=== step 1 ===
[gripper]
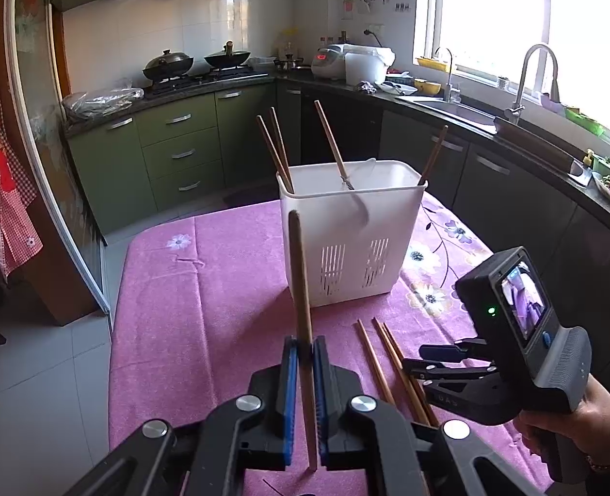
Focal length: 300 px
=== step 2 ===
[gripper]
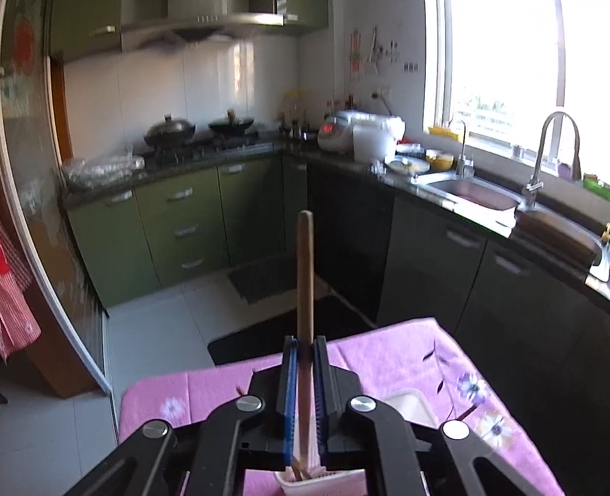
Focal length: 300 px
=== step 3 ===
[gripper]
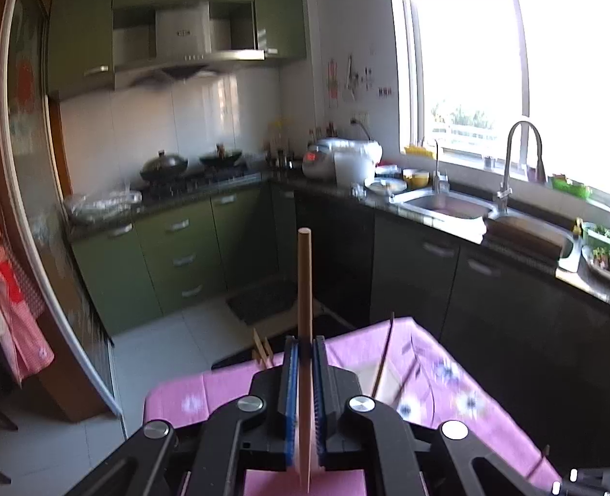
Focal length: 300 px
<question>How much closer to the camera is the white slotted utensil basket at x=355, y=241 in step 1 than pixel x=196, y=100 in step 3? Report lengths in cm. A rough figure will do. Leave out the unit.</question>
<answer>163</answer>
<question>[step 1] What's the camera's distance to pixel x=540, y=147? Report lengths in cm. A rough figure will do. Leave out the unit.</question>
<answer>66</answer>
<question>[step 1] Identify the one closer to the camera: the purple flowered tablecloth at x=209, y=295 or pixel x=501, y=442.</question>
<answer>pixel x=501, y=442</answer>
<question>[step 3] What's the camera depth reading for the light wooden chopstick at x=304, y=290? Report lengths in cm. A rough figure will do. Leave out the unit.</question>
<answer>13</answer>
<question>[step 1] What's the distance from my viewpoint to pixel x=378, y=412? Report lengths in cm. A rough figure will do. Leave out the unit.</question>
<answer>7</answer>
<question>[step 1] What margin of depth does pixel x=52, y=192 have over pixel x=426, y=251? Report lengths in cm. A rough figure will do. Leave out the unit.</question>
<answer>43</answer>
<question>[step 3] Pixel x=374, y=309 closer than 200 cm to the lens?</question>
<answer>yes</answer>
